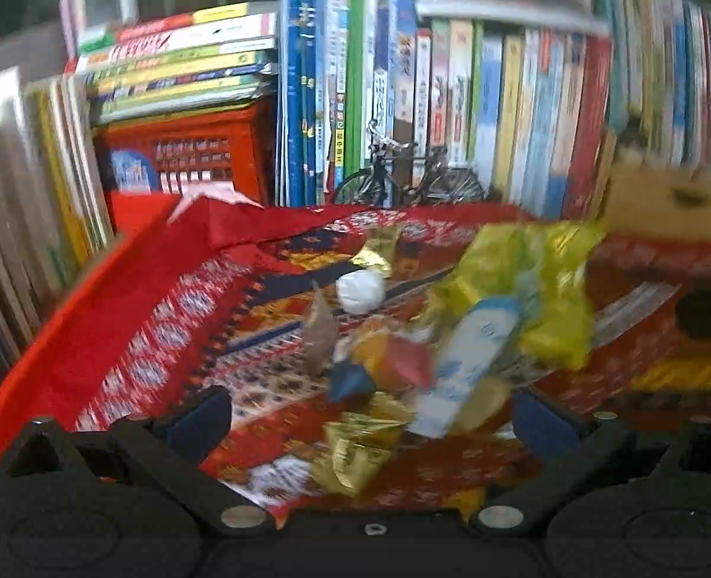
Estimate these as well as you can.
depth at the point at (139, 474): 7.3 centimeters
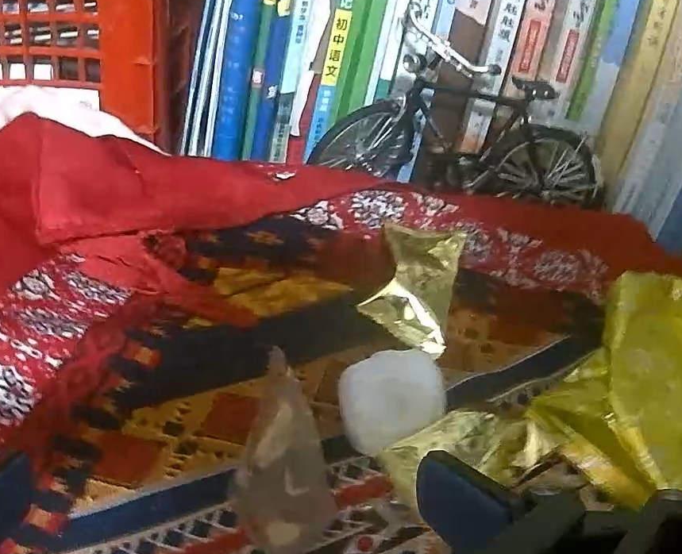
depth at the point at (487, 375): 24.2 centimeters
